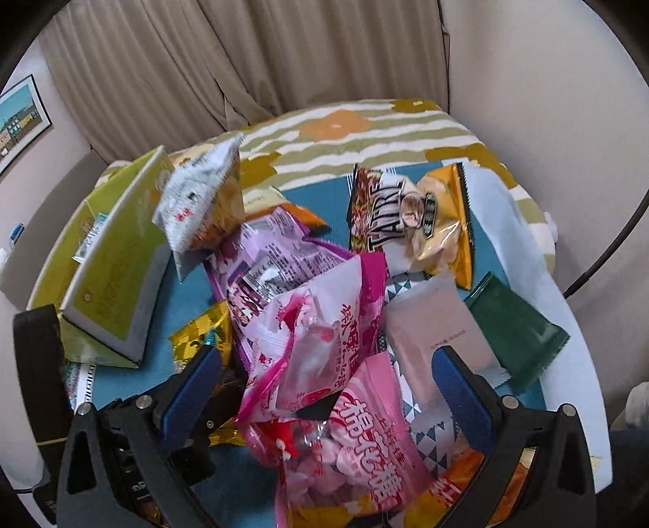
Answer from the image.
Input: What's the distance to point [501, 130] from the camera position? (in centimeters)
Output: 63.9cm
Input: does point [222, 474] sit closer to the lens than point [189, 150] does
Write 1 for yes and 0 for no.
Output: 1
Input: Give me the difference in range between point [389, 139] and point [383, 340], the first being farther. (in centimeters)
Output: 53.5cm
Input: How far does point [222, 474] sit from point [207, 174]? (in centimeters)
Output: 24.2cm
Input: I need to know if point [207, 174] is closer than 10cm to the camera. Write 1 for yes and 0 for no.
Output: 0
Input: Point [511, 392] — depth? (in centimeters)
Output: 13.6cm
